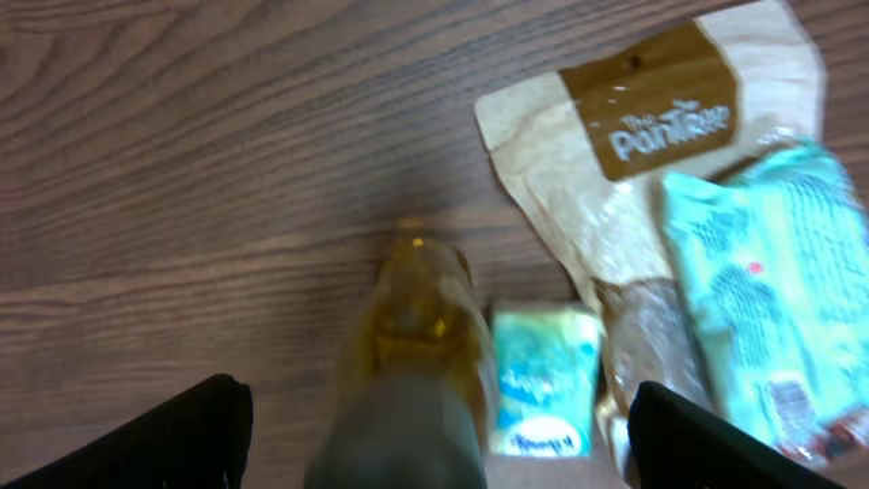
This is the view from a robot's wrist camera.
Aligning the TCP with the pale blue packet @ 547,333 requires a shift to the right.
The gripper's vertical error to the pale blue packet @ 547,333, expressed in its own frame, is 5.4 cm down.
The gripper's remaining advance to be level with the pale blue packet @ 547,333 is 9.4 cm.
